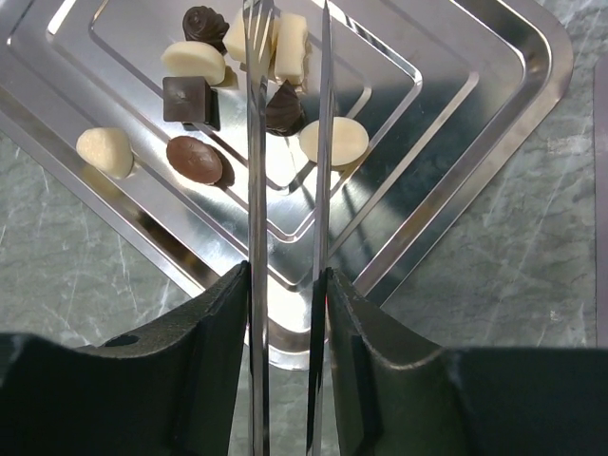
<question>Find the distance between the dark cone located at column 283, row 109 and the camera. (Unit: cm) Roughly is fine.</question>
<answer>21 centimetres.</answer>
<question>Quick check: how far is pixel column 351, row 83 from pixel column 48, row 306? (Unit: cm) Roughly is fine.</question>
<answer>26 centimetres.</answer>
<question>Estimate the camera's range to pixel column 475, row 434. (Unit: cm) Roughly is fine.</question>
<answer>3 centimetres.</answer>
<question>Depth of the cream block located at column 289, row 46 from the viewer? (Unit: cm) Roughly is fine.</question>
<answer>21 centimetres.</answer>
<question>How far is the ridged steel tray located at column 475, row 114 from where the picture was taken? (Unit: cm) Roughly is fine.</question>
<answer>22 centimetres.</answer>
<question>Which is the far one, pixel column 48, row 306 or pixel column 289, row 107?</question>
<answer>Pixel column 48, row 306.</answer>
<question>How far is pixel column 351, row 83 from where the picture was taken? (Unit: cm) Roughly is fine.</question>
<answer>23 centimetres.</answer>
